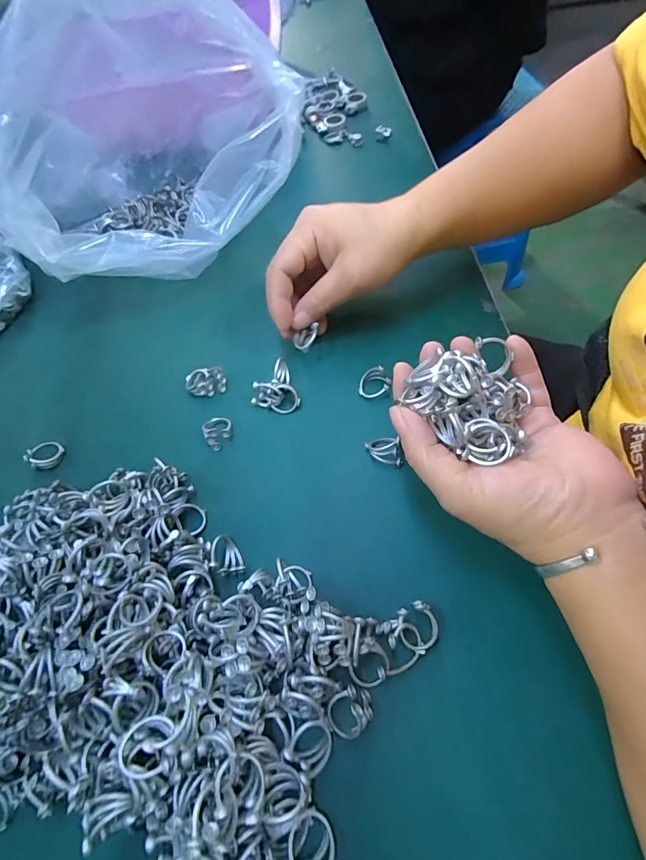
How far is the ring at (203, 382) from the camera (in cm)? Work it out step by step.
Opposite edges: (185, 382), (227, 382)
True span ≈ 3.3 cm
Apparent span = 227 - 185 = 42 px
Focal length ≈ 400 px
Distance from the camera = focal length × true span / apparent span = 400 × 3.3 / 42 = 31.4 cm
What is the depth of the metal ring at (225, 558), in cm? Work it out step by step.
Opposite edges: (226, 535), (226, 575)
True span ≈ 2.4 cm
Apparent span = 575 - 535 = 40 px
Distance from the camera = focal length × true span / apparent span = 400 × 2.4 / 40 = 24.0 cm
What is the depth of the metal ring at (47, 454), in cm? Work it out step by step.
Opposite edges: (23, 456), (65, 456)
True span ≈ 3.0 cm
Apparent span = 65 - 23 = 42 px
Distance from the camera = focal length × true span / apparent span = 400 × 3.0 / 42 = 28.6 cm
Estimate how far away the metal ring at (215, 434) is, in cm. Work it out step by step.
Opposite edges: (217, 417), (217, 451)
True span ≈ 2.5 cm
Apparent span = 451 - 417 = 34 px
Distance from the camera = focal length × true span / apparent span = 400 × 2.5 / 34 = 29.4 cm
